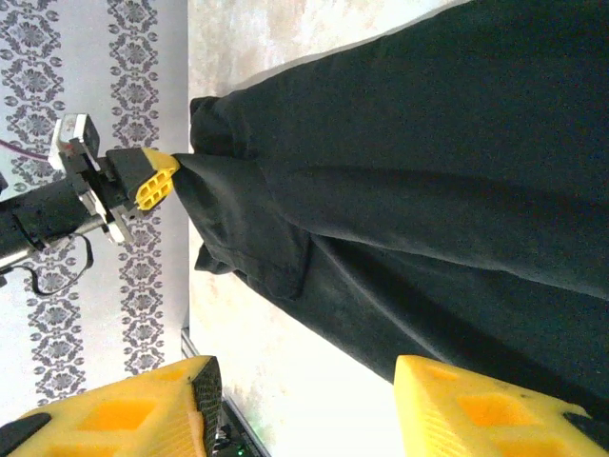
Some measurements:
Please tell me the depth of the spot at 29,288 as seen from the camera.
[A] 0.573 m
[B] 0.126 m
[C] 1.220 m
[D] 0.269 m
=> [A] 0.573 m
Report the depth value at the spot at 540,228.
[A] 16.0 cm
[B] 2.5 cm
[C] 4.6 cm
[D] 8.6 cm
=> [A] 16.0 cm
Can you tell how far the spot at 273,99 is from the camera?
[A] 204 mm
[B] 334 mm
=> [B] 334 mm
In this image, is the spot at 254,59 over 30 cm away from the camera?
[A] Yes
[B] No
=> [A] Yes
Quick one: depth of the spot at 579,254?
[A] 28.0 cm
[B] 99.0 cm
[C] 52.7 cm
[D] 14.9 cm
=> [D] 14.9 cm
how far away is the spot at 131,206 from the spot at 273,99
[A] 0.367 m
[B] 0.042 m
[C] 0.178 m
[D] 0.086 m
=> [C] 0.178 m
